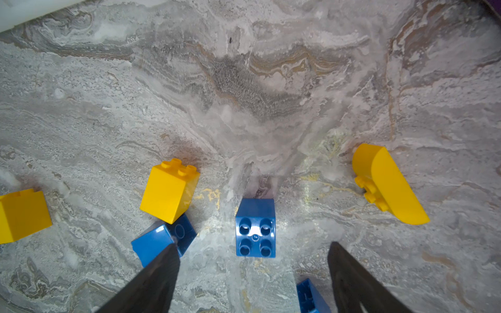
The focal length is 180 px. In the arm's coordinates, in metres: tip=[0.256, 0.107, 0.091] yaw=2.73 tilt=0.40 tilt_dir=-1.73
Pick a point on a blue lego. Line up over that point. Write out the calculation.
Blue lego: at (254, 218)
Spot straight below the gripper: (256, 215)
Offset right in the picture: about -0.001 m
Offset up in the picture: about -0.001 m
Picture right, in the arm's axes = (cos(yaw), sin(yaw)) = (cos(2.73), sin(2.73)) = (-0.916, 0.400)
Picture up, in the arm's axes = (-sin(yaw), cos(yaw)) = (-0.400, -0.916)
Move = offset right * picture right + offset up * picture up = -0.001 * (-0.916, 0.400) + (-0.001) * (-0.400, -0.916) = (0.001, 0.001) m
Goal = tip + move = (0.256, 0.107) + (0.001, 0.001) = (0.257, 0.108) m
Distance to move = sqrt(0.001^2 + 0.001^2) = 0.001 m
Already lined up (within 0.02 m)? 0.001 < 0.02, so yes
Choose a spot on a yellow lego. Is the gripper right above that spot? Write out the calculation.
Yellow lego: at (380, 177)
Spot straight below the gripper: (256, 215)
Offset right in the picture: about 0.093 m
Offset up in the picture: about 0.030 m
Picture right, in the arm's axes = (cos(yaw), sin(yaw)) = (cos(2.73), sin(2.73)) = (-0.916, 0.400)
Picture up, in the arm's axes = (-sin(yaw), cos(yaw)) = (-0.400, -0.916)
Move = offset right * picture right + offset up * picture up = 0.093 * (-0.916, 0.400) + 0.030 * (-0.400, -0.916) = (-0.097, 0.010) m
Goal = tip + move = (0.256, 0.107) + (-0.097, 0.010) = (0.159, 0.117) m
Distance to move = sqrt((-0.097)^2 + 0.010^2) = 0.098 m
Lined up (within 0.02 m)? 0.098 >= 0.02, so no
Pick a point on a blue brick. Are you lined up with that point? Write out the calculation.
Blue brick: at (312, 302)
Spot straight below the gripper: (256, 215)
Offset right in the picture: about 0.049 m
Offset up in the picture: about -0.079 m
Picture right, in the arm's axes = (cos(yaw), sin(yaw)) = (cos(2.73), sin(2.73)) = (-0.916, 0.400)
Picture up, in the arm's axes = (-sin(yaw), cos(yaw)) = (-0.400, -0.916)
Move = offset right * picture right + offset up * picture up = 0.049 * (-0.916, 0.400) + (-0.079) * (-0.400, -0.916) = (-0.013, 0.092) m
Goal = tip + move = (0.256, 0.107) + (-0.013, 0.092) = (0.243, 0.199) m
Distance to move = sqrt((-0.013)^2 + 0.092^2) = 0.093 m
Lined up (within 0.02 m)? 0.093 >= 0.02, so no
